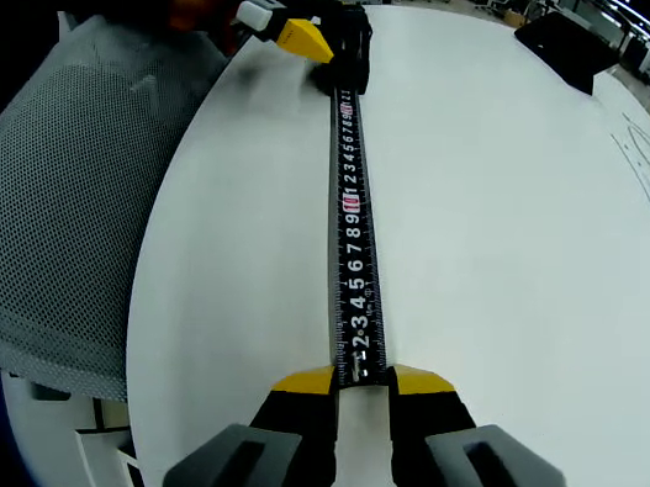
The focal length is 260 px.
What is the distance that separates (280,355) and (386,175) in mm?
135

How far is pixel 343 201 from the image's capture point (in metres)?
0.159

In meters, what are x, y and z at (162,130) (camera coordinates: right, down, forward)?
(-0.183, -0.123, 0.228)

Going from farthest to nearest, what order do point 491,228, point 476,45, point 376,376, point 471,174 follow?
point 476,45 > point 471,174 > point 491,228 > point 376,376

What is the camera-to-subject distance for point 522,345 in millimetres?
114

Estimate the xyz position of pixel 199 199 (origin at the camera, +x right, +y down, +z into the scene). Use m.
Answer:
(-0.100, -0.035, 0.188)

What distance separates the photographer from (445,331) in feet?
0.416

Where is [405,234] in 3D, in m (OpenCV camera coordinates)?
(0.049, -0.005, 0.154)

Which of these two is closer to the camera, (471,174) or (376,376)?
(376,376)

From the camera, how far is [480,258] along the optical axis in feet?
0.463

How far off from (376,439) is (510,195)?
18.6cm

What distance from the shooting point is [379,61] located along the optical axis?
256 millimetres

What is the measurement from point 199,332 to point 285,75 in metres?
0.274

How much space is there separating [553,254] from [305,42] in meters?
0.242

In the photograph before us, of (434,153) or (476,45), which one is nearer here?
(434,153)

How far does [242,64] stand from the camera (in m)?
0.295

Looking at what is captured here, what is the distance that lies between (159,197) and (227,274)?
4.41 inches

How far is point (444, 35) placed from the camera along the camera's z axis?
302 millimetres

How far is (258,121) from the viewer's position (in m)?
0.221

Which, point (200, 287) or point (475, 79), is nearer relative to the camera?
point (200, 287)

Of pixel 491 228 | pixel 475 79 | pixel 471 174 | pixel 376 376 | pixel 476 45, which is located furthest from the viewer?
pixel 476 45

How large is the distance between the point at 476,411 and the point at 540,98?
365mm

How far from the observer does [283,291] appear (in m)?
0.148
